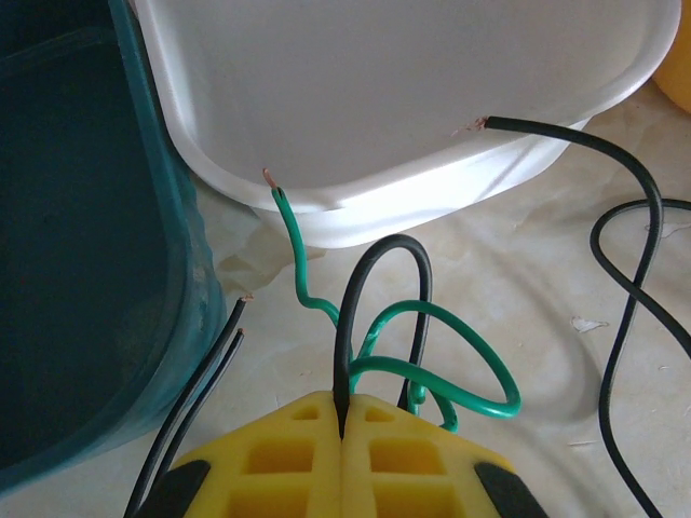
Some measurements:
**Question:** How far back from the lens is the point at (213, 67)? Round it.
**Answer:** Looks like 8 inches.

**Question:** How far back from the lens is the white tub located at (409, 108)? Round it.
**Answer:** Looks like 8 inches.

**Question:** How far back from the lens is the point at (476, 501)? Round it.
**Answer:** Looks like 2 inches.

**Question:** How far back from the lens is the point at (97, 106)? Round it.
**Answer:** Looks like 9 inches.

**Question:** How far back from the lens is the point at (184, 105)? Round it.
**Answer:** Looks like 5 inches.

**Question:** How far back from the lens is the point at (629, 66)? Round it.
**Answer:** Looks like 5 inches.

